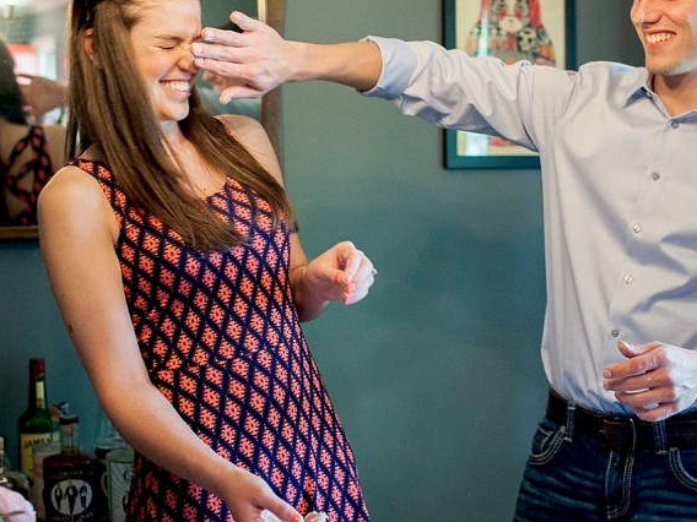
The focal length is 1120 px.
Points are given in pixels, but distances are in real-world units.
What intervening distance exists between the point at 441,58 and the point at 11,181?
1024 millimetres

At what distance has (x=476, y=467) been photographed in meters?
3.07

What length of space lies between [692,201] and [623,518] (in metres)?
0.56

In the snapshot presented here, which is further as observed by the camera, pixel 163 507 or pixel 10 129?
pixel 10 129

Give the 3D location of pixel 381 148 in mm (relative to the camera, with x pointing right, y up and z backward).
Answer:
(84, 289, -2883)

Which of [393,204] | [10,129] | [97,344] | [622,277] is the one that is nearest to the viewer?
[97,344]

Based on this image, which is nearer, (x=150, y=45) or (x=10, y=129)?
(x=150, y=45)

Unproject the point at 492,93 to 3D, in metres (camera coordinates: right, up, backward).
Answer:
(0.27, 0.31, -2.06)

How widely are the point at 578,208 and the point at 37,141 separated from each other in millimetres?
1195

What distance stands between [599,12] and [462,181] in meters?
0.66

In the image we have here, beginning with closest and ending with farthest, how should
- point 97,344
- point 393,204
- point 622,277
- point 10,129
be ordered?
point 97,344, point 622,277, point 10,129, point 393,204

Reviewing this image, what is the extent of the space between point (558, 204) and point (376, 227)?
91 cm

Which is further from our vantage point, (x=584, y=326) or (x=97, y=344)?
(x=584, y=326)

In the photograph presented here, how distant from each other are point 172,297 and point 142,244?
0.09m

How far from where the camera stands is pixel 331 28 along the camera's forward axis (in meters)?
2.79

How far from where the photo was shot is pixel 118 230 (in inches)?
63.6

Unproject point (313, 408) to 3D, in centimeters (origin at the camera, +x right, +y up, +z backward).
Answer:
(-5, -23, -172)

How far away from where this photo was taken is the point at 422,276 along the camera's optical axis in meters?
2.96

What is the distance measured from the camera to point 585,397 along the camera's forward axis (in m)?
1.94

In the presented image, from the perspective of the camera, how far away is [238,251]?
166 cm

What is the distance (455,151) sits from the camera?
117 inches

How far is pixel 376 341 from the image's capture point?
2915mm

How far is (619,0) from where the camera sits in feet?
10.4
